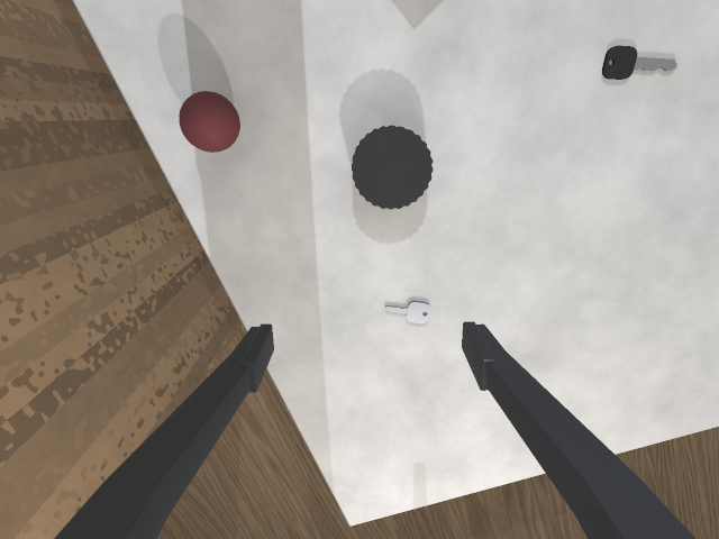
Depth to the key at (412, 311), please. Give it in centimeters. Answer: About 35.5 cm.
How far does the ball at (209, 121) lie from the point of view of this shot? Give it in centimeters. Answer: It's roughly 26.8 cm from the lens.
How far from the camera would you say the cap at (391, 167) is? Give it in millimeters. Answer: 292 mm from the camera.
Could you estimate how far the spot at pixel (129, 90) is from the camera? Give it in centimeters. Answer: Looks like 29.7 cm.
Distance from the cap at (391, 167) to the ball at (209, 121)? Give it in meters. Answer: My estimate is 0.124 m.
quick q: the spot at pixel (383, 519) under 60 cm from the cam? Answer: no
